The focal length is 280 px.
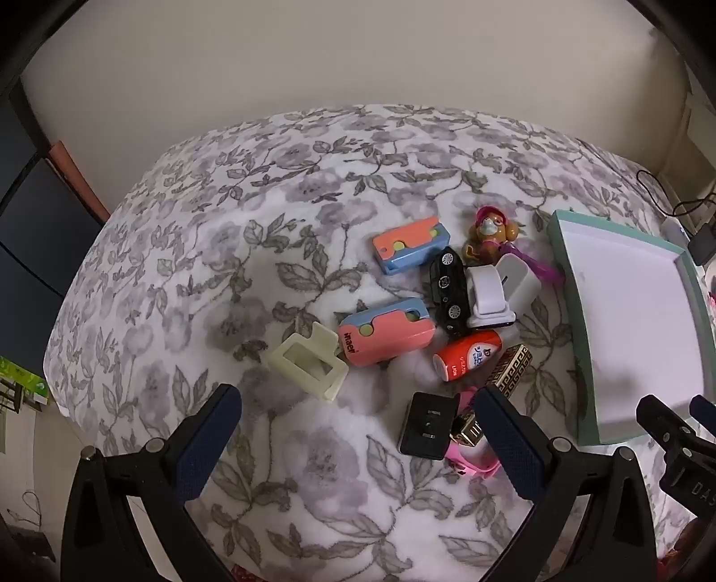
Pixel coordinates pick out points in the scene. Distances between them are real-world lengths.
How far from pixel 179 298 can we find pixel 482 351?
31.4 centimetres

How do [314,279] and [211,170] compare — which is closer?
[314,279]

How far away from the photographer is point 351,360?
197 mm

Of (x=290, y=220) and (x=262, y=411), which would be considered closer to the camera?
(x=262, y=411)

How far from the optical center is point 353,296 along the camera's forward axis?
24.0 cm

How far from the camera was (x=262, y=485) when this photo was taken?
0.174 meters

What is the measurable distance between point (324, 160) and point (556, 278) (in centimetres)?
32.8

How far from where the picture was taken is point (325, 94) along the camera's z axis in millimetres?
435

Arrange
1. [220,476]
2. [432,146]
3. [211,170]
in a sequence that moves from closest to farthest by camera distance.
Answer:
[220,476], [432,146], [211,170]

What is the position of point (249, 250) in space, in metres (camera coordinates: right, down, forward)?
(-0.119, -0.064, 0.286)

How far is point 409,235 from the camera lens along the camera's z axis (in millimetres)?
239

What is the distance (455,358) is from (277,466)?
0.514 ft

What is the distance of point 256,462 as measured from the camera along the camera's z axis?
7.25 inches

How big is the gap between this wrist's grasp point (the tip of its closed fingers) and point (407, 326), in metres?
0.082

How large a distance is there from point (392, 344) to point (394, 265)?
0.072m

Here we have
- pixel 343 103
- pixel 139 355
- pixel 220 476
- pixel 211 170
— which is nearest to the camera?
pixel 220 476

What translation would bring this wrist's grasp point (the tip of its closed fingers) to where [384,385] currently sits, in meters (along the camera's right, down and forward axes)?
(0.021, 0.024, 0.071)

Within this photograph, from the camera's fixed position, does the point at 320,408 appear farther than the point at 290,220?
No

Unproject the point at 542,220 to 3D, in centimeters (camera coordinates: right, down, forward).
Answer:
(21.0, -9.9, 24.9)

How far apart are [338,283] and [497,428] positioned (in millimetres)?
192

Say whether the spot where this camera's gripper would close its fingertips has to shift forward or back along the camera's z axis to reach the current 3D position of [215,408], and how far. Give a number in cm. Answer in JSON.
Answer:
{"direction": "back", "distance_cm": 4.8}

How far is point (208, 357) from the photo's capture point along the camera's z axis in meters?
0.233

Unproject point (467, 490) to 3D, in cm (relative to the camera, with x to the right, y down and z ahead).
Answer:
(8.0, 13.1, 15.4)

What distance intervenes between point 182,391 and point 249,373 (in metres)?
0.082

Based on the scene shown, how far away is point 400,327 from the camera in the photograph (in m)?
0.201

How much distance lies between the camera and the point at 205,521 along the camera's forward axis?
0.159 meters

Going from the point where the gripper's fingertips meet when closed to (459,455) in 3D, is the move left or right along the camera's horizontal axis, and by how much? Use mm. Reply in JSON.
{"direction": "right", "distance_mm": 69}
